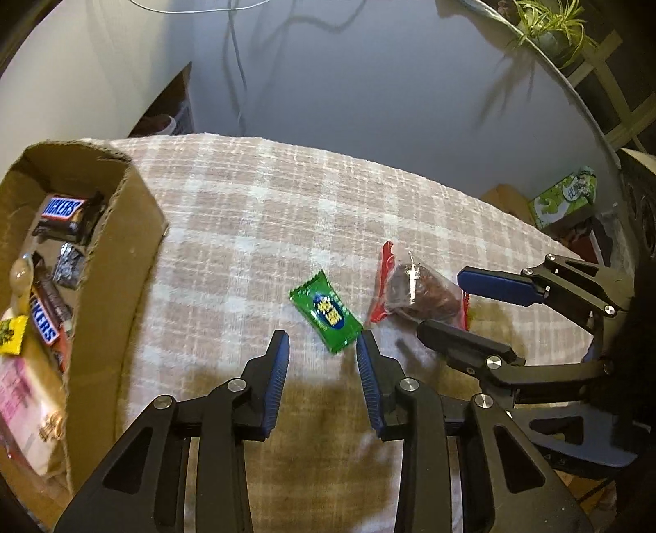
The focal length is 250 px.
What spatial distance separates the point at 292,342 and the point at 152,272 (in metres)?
0.10

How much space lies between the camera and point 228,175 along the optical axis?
6.37 inches

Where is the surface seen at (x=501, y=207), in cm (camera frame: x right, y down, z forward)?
(59.6, -21.9, 66.8)

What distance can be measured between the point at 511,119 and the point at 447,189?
530 millimetres

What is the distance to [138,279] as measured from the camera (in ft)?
0.38

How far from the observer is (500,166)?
0.59m

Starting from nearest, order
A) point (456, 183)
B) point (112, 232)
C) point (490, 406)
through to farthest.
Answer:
point (490, 406), point (112, 232), point (456, 183)

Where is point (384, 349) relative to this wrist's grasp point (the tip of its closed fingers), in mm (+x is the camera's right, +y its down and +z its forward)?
(40, 14, 23)

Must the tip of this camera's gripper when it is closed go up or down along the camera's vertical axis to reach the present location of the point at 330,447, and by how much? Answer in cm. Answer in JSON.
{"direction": "down", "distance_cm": 7.1}

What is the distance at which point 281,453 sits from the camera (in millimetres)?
120

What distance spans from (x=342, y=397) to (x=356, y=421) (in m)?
0.02

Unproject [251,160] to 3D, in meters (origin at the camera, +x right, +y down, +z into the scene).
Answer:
(-0.052, -0.083, 0.169)

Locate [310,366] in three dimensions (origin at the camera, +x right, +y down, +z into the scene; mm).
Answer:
(-7, 54, 141)

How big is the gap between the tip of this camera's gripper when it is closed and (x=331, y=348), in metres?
0.02

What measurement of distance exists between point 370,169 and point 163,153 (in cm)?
16.9

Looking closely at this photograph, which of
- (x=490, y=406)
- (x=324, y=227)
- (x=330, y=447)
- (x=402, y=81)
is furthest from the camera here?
(x=402, y=81)

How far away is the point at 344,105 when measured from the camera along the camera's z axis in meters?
0.51

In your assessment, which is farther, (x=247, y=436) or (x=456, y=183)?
(x=456, y=183)

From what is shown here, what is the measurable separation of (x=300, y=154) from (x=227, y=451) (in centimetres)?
19.2

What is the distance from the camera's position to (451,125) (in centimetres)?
50.7

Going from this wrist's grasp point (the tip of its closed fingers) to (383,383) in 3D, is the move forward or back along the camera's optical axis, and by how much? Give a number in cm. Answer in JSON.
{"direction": "back", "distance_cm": 5.1}

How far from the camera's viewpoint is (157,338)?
123mm

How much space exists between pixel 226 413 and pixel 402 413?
0.179 feet

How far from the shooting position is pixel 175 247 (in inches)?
5.54

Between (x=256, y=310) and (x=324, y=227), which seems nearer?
(x=256, y=310)

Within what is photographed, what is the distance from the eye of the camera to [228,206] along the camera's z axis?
15.6 cm
